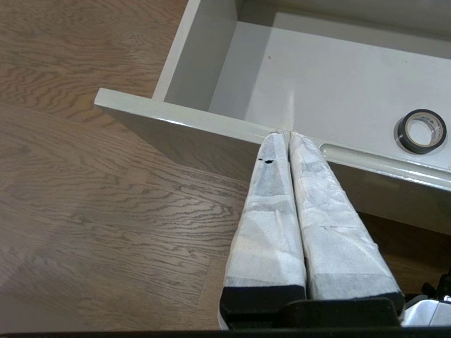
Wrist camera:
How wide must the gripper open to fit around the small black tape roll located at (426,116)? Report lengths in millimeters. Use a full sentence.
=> The real-world width of the small black tape roll located at (426,116) is close to 70 mm.
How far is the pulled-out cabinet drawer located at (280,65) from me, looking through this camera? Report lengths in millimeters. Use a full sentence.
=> In camera coordinates, the pulled-out cabinet drawer located at (280,65) has a depth of 550 mm.
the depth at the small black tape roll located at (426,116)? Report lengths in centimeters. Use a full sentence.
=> The distance between the lens and the small black tape roll located at (426,116) is 49.3 cm.
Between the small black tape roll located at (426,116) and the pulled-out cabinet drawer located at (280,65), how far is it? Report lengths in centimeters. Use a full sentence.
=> Measured point to point, the pulled-out cabinet drawer located at (280,65) and the small black tape roll located at (426,116) are 23.9 cm apart.
